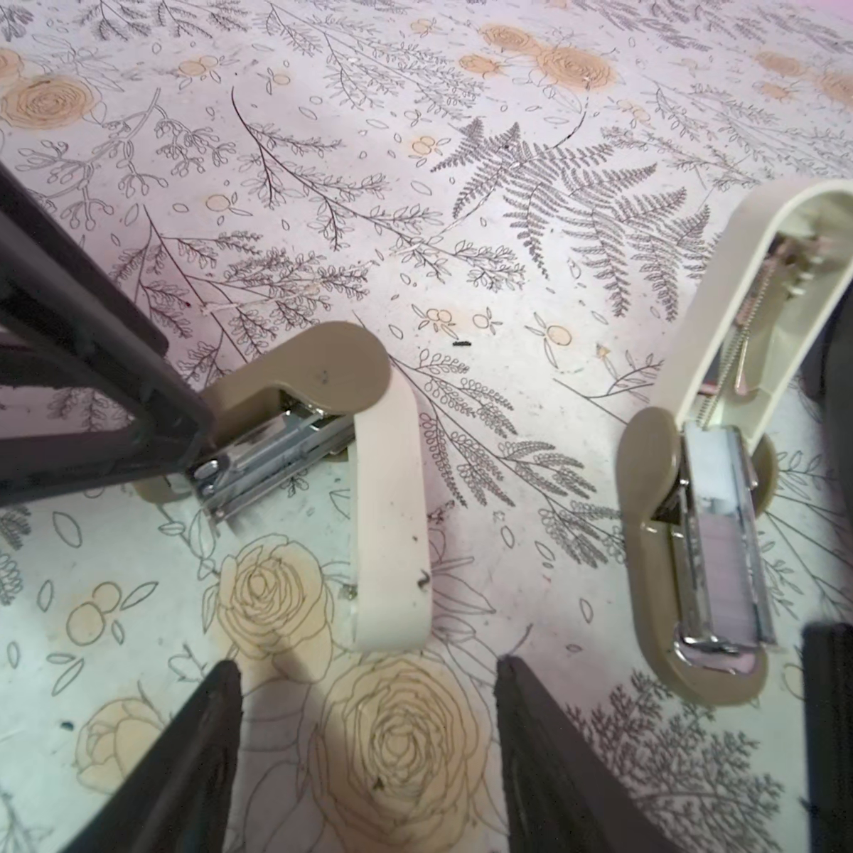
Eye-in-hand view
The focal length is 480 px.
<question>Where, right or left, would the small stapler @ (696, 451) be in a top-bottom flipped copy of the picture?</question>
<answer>right</answer>
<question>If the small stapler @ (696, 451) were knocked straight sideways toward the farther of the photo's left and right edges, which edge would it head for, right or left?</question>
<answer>left</answer>
